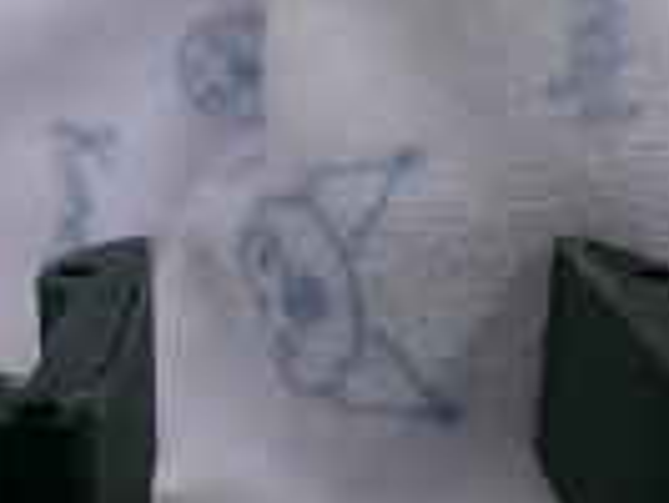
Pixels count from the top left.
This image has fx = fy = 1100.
Looking at this photo, what's the depth of pixel [500, 62]? Measure in mm.
=> around 106mm
From where this photo was taken, how far away is pixel [158, 500]? Measure in mm.
=> around 100mm
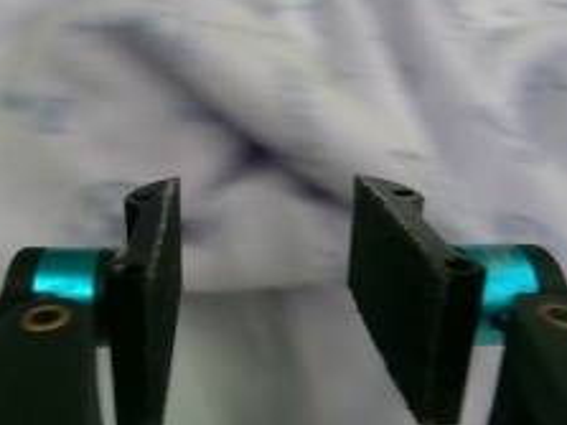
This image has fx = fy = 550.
Looking at this photo, what's the depth of the towel @ [438, 52]? Measure in mm.
=> around 234mm
From where this photo was taken, how far away is pixel [314, 19]? Measure in mm.
=> around 244mm
